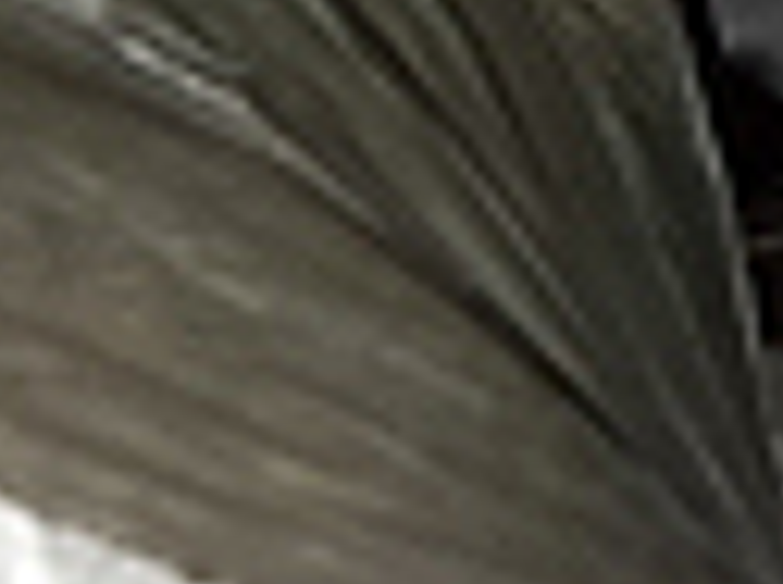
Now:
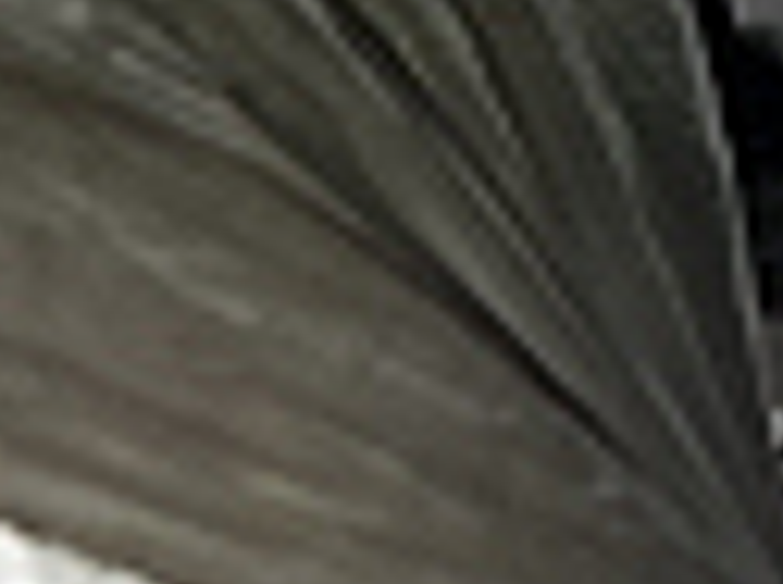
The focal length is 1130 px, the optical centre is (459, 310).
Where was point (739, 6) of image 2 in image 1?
[726, 31]
